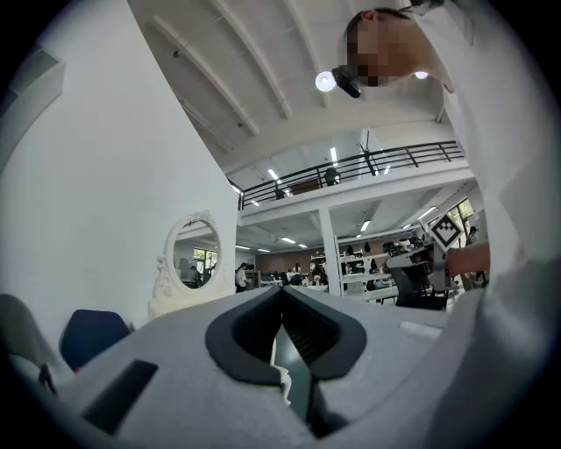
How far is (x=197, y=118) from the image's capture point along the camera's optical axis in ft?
11.945

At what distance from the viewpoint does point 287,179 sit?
4.206 metres

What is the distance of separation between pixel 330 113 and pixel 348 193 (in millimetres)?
3500

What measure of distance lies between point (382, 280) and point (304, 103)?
6.325 metres

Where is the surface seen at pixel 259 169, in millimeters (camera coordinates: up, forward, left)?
(2484, 6047, 1015)

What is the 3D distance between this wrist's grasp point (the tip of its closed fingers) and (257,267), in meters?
7.094

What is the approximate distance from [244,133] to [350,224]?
5.471m

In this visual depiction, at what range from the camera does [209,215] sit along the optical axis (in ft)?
3.660

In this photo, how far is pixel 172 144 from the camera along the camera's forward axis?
82.7 cm

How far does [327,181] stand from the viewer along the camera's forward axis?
12.166ft

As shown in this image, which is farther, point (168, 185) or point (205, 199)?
point (205, 199)

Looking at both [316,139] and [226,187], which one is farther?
[316,139]

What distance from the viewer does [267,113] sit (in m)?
4.190

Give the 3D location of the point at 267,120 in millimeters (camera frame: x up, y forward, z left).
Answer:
(3990, 4468, 490)

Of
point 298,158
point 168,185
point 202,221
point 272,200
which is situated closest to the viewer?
point 168,185

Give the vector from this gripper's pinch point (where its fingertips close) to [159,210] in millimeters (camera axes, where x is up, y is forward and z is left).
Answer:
(132, 612, 844)

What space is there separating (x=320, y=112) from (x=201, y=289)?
5.981 metres

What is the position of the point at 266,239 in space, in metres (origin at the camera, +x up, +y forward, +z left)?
(-0.849, 5.995, 0.651)

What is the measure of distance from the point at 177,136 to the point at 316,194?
2.816 m

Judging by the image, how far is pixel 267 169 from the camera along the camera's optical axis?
6.095 m

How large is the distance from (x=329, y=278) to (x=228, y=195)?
7.790 feet

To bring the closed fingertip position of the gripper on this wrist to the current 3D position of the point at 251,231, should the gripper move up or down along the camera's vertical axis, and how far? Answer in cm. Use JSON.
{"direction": "down", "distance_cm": 31.4}

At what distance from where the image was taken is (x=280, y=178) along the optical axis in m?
4.044

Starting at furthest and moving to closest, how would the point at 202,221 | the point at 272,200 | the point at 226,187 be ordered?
the point at 272,200 → the point at 226,187 → the point at 202,221

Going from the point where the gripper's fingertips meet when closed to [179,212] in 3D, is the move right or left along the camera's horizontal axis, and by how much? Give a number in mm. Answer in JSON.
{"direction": "left", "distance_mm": 782}

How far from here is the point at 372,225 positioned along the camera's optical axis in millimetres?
4576
